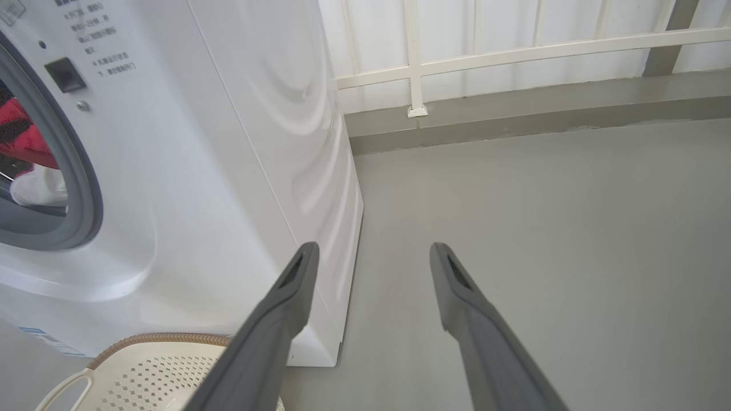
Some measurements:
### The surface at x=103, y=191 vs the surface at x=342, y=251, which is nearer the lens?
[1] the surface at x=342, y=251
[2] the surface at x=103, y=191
[2]

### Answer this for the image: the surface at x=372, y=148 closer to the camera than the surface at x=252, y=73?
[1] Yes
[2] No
[2]

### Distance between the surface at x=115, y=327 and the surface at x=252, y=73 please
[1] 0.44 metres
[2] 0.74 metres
[1]

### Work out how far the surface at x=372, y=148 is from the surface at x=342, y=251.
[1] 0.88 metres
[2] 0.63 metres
[2]

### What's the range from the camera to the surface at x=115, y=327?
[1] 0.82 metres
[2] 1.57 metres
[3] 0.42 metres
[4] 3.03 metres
[3]

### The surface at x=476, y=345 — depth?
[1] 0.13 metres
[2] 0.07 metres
[2]

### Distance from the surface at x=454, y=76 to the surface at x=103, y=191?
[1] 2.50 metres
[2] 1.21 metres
[2]

